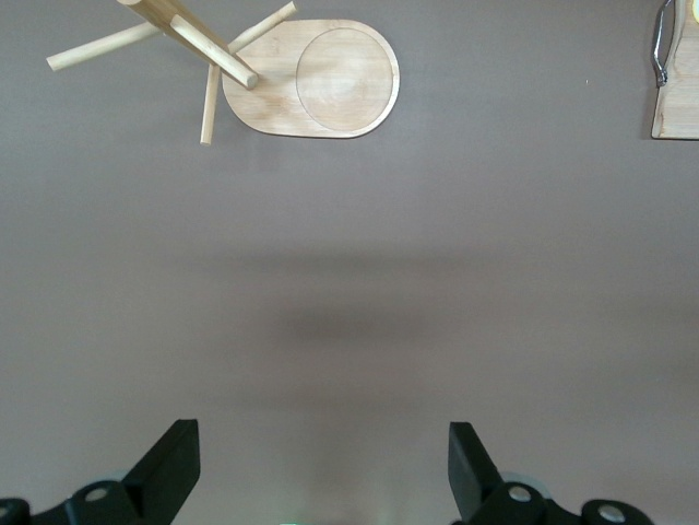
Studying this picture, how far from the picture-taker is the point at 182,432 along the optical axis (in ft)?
0.452

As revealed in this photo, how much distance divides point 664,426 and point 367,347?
462 millimetres

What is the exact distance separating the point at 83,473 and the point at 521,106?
832 millimetres

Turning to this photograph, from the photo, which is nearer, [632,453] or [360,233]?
[360,233]

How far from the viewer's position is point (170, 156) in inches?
21.30

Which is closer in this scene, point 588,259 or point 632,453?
point 588,259

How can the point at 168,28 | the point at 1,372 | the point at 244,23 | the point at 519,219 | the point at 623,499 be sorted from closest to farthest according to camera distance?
the point at 168,28, the point at 244,23, the point at 519,219, the point at 1,372, the point at 623,499

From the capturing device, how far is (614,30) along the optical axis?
0.498 meters

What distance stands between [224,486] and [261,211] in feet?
1.440

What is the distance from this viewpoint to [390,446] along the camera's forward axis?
25.22 inches

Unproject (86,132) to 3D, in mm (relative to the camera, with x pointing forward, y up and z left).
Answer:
(535, 171, 339)

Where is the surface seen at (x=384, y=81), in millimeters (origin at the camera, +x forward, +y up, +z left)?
(506, 223, -39)

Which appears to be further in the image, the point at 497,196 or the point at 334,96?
the point at 497,196

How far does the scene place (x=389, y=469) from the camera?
0.651m

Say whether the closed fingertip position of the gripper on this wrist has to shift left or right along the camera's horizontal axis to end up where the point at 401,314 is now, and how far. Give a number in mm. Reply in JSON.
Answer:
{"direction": "right", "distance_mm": 78}

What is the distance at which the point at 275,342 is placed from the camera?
601 mm

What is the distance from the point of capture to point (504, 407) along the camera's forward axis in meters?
0.622

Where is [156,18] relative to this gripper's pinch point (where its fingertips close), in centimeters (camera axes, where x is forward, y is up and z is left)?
(11.3, 22.7, 11.9)

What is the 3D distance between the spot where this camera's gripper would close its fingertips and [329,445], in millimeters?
521

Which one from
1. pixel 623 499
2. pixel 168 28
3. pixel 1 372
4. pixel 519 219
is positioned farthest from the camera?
pixel 623 499

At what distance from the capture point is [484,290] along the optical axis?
57.8cm

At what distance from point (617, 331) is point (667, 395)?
5.23 inches

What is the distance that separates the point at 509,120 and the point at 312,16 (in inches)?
10.61

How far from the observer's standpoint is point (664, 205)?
1.792ft

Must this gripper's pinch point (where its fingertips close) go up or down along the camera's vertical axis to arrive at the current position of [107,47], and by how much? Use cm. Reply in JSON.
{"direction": "up", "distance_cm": 22.7}

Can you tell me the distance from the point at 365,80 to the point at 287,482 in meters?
0.593

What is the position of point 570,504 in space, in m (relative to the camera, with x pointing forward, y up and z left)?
(0.663, -0.375, -0.344)
